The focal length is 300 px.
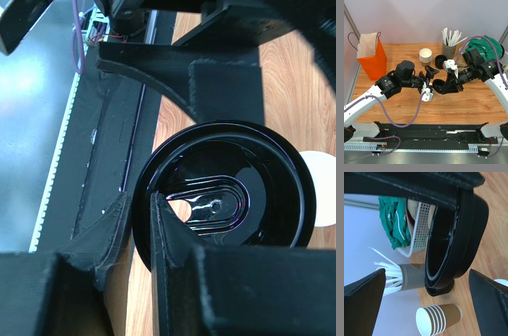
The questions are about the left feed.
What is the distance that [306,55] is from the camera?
0.51 m

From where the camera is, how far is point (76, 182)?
1.590ft

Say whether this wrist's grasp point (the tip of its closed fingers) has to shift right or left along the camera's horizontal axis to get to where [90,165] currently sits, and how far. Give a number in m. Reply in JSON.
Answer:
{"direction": "left", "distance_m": 0.116}

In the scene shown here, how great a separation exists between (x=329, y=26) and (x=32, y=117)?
53.6 cm

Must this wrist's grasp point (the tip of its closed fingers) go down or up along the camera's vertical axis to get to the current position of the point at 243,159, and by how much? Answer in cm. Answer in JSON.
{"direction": "up", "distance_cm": 2.1}

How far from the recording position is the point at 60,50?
22.08 inches

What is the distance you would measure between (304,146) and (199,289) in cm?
48.2

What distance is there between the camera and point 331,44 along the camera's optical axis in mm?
83

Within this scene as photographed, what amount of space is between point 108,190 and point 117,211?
37.2 centimetres

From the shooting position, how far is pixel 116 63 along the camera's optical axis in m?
0.16

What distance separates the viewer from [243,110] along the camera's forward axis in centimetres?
18.5

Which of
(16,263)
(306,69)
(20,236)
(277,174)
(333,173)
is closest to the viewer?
(16,263)

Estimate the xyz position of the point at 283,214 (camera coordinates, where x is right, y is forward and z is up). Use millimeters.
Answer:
(57, 156, -23)

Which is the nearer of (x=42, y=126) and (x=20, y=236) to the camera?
(x=20, y=236)

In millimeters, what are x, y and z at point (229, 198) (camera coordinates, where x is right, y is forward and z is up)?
(31, 158, -16)

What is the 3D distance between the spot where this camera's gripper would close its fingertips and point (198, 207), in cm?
3.2

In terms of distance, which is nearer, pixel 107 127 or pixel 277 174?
pixel 277 174

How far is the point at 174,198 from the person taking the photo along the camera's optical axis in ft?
0.50

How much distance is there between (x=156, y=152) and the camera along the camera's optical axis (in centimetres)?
13.9

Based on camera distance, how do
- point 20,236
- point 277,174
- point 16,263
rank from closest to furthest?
point 16,263, point 277,174, point 20,236

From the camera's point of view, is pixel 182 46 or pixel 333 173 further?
pixel 333 173

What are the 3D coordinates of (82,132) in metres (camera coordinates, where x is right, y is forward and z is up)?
(-0.148, 0.508, 0.062)

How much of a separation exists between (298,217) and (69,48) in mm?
542

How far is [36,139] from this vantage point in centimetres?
51.4

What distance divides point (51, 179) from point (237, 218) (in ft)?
1.33

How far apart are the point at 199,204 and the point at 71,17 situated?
1.864ft

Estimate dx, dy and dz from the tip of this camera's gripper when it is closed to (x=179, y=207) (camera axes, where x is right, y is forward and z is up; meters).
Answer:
(0.021, 0.007, -0.004)
